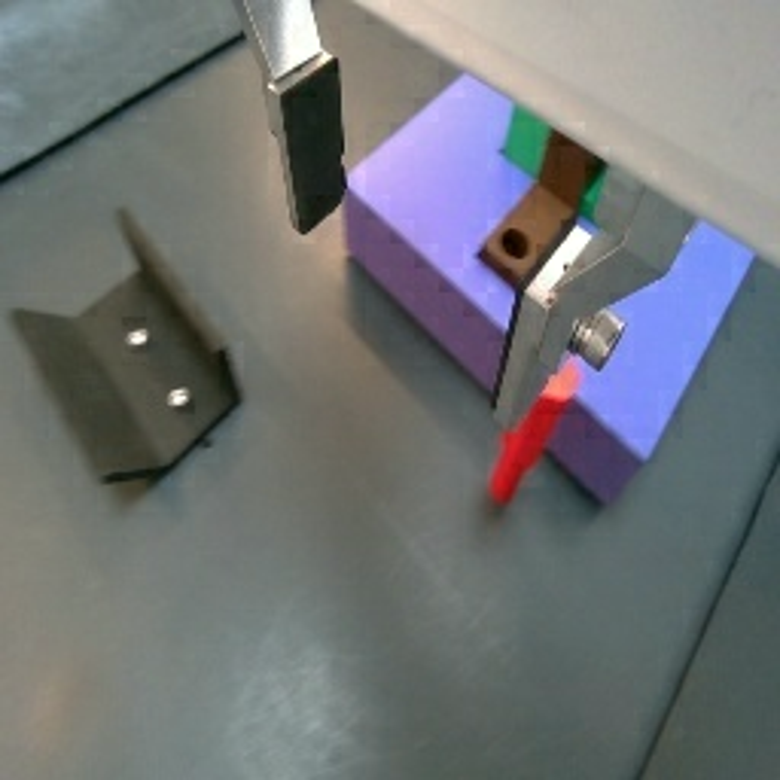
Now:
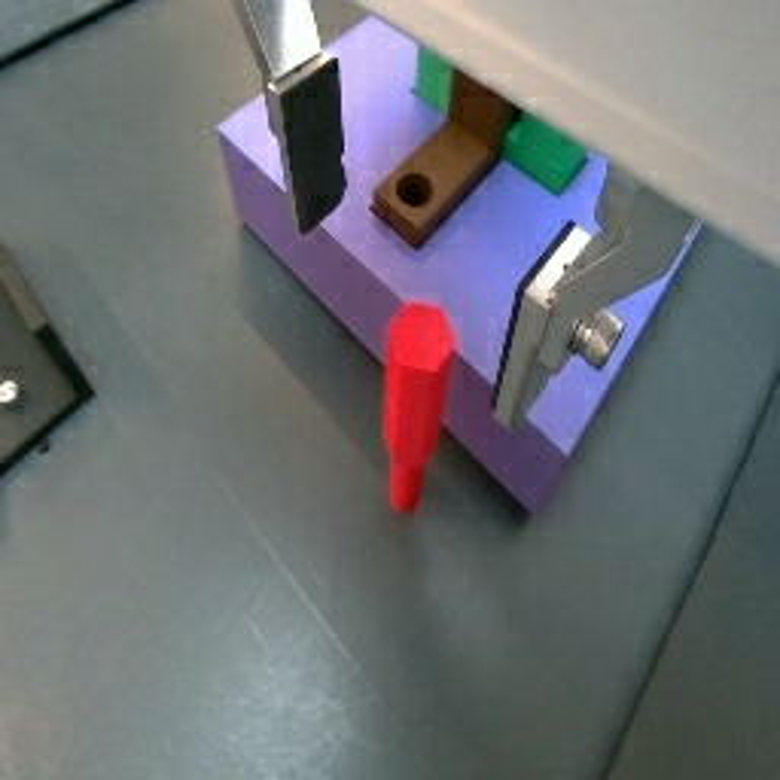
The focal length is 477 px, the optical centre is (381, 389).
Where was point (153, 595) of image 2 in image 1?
[309, 562]
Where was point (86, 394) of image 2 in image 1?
[239, 400]
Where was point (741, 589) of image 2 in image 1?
[777, 569]
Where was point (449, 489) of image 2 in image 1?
[537, 484]
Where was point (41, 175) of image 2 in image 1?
[173, 208]
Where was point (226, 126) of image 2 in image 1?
[352, 178]
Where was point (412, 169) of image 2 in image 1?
[511, 224]
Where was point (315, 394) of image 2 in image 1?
[423, 404]
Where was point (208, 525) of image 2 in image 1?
[347, 509]
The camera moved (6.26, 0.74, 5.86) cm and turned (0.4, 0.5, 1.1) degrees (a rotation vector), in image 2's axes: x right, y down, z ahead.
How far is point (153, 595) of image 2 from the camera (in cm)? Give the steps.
In image 1: (309, 562)
Lens distortion: small, but non-square pixels can throw off triangulation
Depth by eye: about 21.8 cm
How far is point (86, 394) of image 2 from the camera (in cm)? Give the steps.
In image 1: (239, 400)
Lens distortion: small
Corrected for the turn = (239, 400) rotated by (-0.4, -0.5, -1.1) degrees = (235, 406)
Parallax in x = 235 - 86 = 149 px
Pixels from centre = 235 - 381 = -146 px
Depth = (focal length * move right - pixels from centre * move ahead) / parallax = (477 * 6.26 - (-146) * 5.86) / 149 = (2986.02 - (-855.56)) / 149 = 3841.58 / 149 = 25.8 cm
